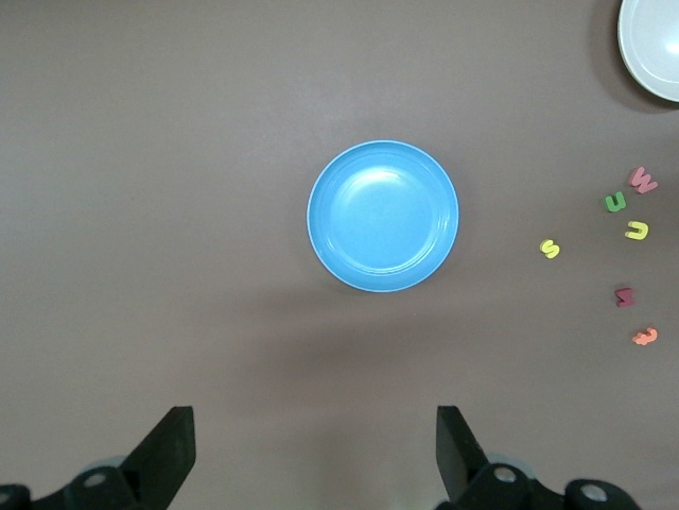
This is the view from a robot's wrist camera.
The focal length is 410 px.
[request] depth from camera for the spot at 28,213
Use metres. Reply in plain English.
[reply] Relative to the camera, the spot at 28,213 sits at a depth of 0.561 m.
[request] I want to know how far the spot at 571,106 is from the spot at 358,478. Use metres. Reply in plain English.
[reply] The distance from the spot at 571,106 to the spot at 358,478 is 0.608 m.
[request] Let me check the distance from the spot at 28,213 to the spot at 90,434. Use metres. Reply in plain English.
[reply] The real-world distance between the spot at 28,213 and the spot at 90,434 is approximately 0.336 m.
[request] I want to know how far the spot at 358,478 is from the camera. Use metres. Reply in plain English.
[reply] The camera's distance to the spot at 358,478 comes out to 0.624 m.
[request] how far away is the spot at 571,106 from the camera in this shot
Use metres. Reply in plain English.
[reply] In camera coordinates, the spot at 571,106 has a depth of 0.533 m.
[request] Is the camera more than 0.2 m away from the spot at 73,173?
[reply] yes
